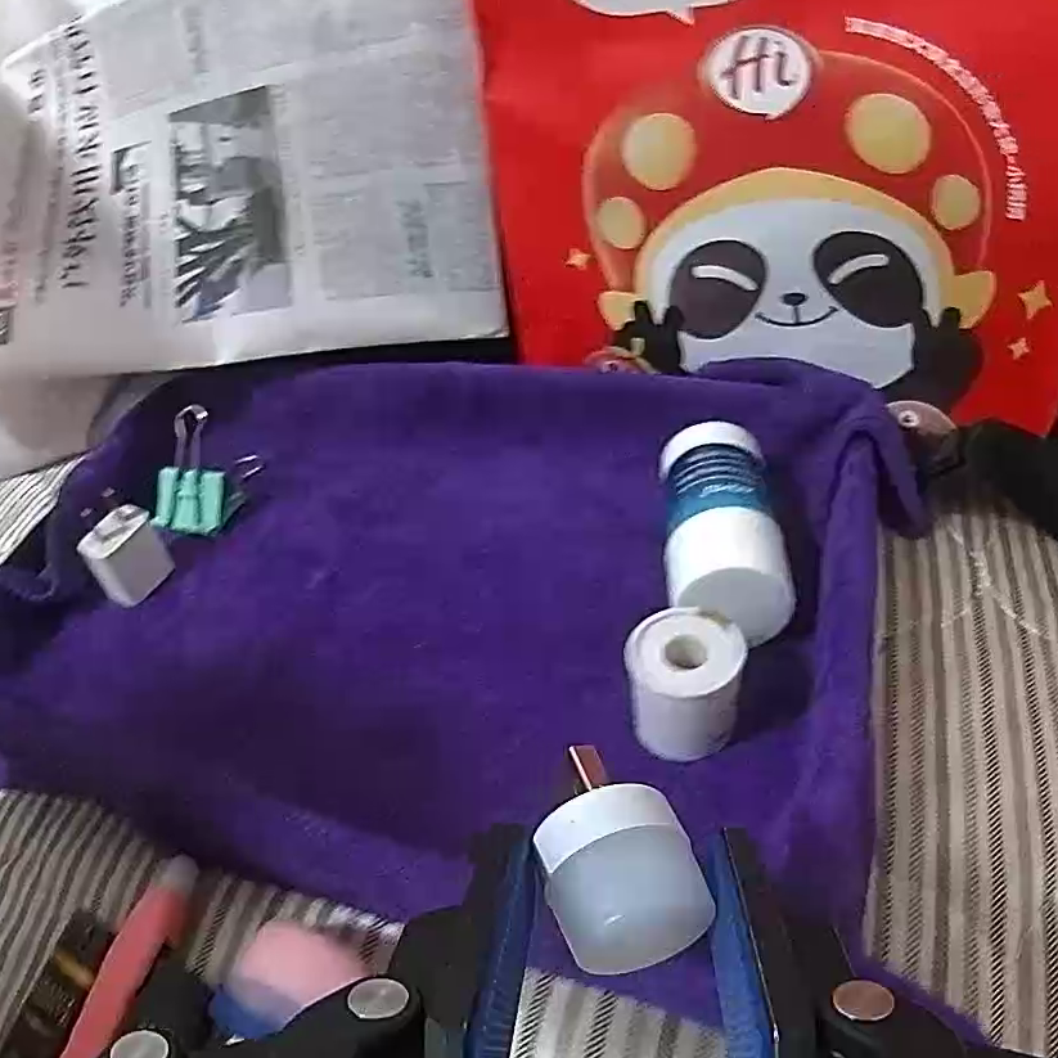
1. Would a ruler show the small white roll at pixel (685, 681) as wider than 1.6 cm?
Yes.
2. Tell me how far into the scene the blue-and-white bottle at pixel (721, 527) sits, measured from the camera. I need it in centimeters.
22.5 cm.
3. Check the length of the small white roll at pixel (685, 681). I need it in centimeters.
4.1 cm.
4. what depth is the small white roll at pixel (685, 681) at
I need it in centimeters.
19.6 cm.
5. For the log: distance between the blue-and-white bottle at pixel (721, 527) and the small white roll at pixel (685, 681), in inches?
2.1 in.
